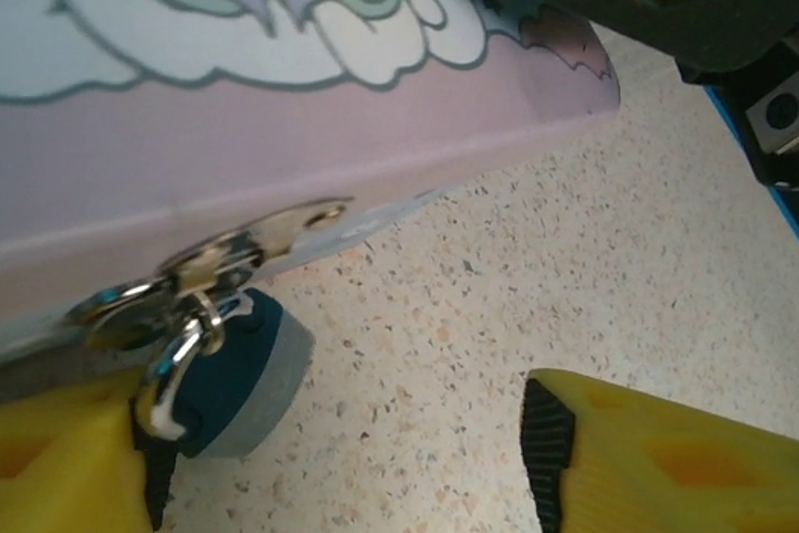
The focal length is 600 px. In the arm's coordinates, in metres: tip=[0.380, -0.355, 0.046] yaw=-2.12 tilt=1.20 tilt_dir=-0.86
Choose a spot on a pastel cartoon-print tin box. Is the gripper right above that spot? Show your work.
Pastel cartoon-print tin box: pixel (232, 167)
Going straight down, the gripper lands at: (241, 435)
Error right in the image ≈ -0.043 m
Error up in the image ≈ 0.002 m
Image right, in the arm's axes = (cos(yaw), sin(yaw)) = (cos(-2.12), sin(-2.12)) = (-0.522, -0.853)
Image up, in the arm's axes = (-sin(yaw), cos(yaw)) = (0.853, -0.522)
Move = error right × image right + error up × image up = -0.043 × (-0.522, -0.853) + 0.002 × (0.853, -0.522) = (0.024, 0.036) m
Target = tip + move = (0.380, -0.355) + (0.024, 0.036) = (0.404, -0.319) m
Length of the move = √(0.024² + 0.036²) = 0.043 m
Lined up (within 0.02 m)? 0.043 ≥ 0.02, so no
